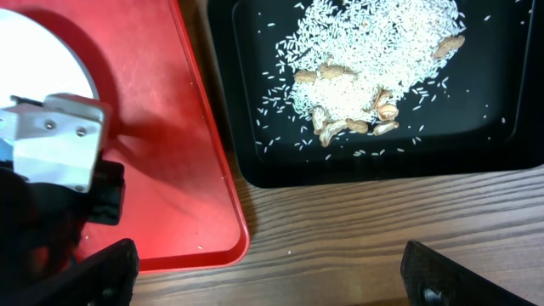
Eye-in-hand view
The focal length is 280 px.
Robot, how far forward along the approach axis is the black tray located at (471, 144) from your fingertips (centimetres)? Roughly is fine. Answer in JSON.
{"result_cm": 17}
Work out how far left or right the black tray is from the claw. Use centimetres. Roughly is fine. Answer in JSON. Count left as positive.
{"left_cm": -19}
